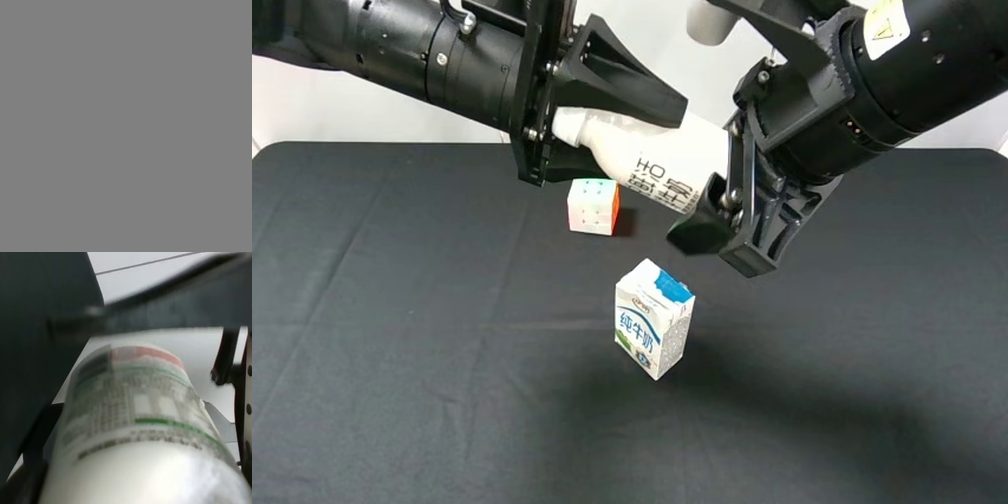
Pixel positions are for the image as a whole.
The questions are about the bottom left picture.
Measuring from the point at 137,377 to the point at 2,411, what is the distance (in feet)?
0.986

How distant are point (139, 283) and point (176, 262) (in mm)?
51

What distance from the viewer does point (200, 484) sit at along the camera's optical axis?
9.5cm

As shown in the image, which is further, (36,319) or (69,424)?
(36,319)

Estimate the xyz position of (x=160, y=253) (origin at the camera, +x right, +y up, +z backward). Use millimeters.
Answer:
(40, 144, -528)

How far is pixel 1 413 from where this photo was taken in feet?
1.352

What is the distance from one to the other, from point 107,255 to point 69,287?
6.8 cm

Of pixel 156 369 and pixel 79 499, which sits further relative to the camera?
pixel 156 369

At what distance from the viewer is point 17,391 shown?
430 mm

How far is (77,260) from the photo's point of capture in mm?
518

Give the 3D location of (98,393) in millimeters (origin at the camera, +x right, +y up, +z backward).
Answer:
(-8, -4, -130)

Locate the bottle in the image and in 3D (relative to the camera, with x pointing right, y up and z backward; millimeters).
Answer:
(137, 442), at (2, -14, -100)

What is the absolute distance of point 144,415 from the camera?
11.1 centimetres

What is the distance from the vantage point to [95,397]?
128 mm

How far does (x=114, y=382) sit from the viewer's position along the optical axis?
0.442 ft

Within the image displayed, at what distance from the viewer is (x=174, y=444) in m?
0.100

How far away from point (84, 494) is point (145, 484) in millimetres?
13

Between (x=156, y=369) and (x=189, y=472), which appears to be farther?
(x=156, y=369)
